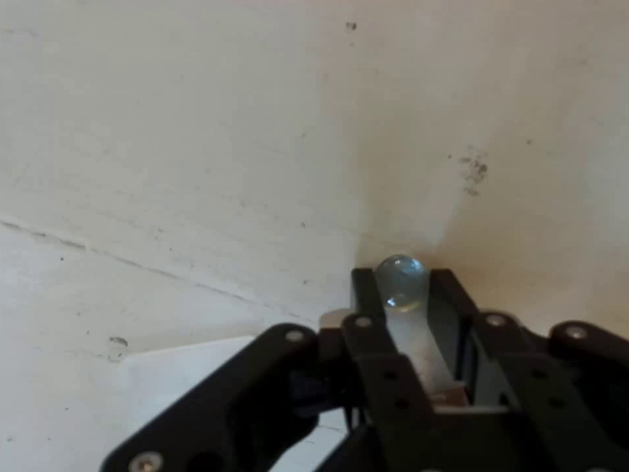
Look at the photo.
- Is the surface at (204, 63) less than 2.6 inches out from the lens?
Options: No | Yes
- No
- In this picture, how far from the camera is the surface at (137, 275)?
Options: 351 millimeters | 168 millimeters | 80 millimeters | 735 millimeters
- 168 millimeters
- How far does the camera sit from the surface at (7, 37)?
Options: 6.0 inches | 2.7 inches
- 6.0 inches
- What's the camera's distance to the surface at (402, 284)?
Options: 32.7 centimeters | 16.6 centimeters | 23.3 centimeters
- 16.6 centimeters
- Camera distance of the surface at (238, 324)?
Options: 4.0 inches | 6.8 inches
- 6.8 inches
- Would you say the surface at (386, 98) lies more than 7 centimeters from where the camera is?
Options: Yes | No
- Yes
